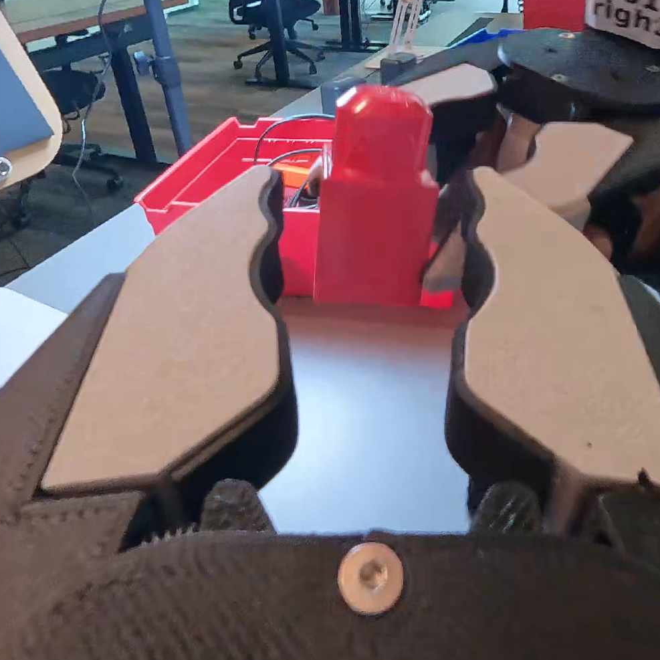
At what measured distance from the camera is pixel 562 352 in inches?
3.08

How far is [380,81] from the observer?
0.953 metres

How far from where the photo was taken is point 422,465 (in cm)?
37.3

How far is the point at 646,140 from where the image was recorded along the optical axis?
0.166 metres

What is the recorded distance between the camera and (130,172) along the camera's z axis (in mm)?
2497

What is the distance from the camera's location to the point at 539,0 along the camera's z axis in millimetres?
1183

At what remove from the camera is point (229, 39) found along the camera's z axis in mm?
4575

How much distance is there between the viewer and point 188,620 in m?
0.055

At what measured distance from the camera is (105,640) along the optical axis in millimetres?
55
